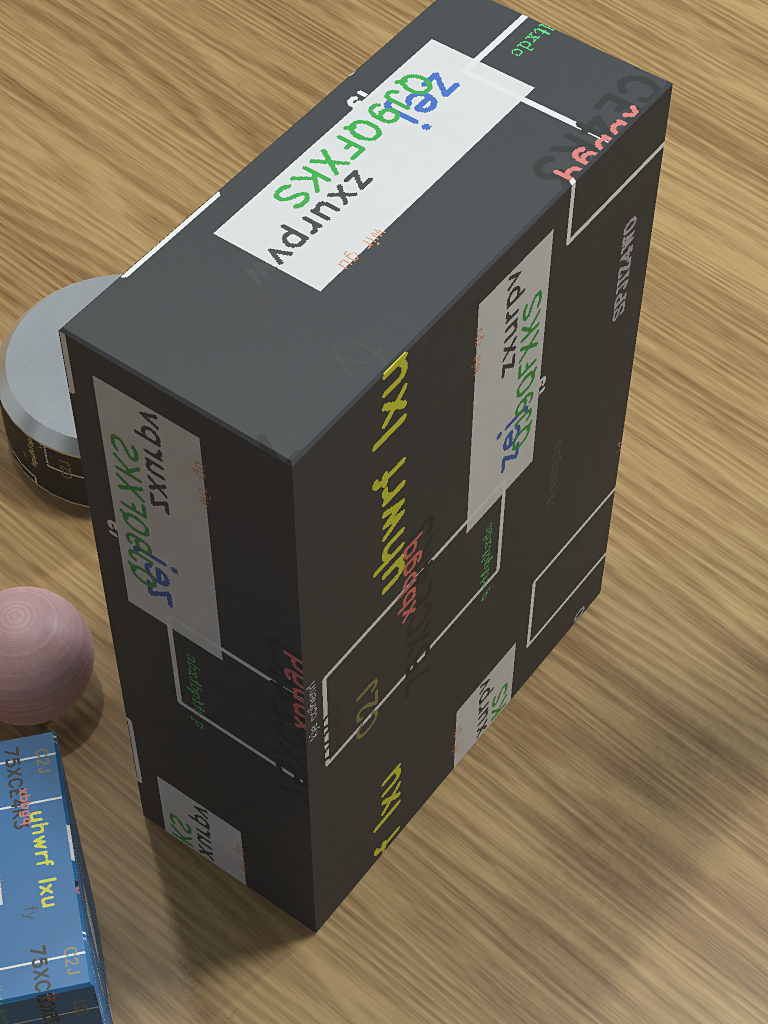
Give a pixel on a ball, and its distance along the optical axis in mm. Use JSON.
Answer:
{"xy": [41, 655], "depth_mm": 625}

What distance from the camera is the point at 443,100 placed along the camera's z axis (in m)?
0.51

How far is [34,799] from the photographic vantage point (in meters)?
0.53

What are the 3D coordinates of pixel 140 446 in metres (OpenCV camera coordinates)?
(-0.056, -0.015, 0.477)

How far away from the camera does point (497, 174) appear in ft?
1.62

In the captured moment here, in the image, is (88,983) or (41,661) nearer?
(88,983)

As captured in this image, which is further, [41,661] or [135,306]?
[41,661]

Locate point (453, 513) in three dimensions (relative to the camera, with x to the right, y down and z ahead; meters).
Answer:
(0.018, 0.000, 0.535)

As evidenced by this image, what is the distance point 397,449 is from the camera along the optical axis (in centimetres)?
48.4

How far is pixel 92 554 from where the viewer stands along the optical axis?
69.6 cm

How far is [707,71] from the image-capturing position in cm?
84.8

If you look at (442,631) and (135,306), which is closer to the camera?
(135,306)

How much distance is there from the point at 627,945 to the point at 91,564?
218 mm

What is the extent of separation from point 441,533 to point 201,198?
307 mm

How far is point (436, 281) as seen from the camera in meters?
0.47

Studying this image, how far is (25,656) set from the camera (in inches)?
24.54

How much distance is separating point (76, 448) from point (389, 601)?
0.19m

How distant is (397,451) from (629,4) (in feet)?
1.48
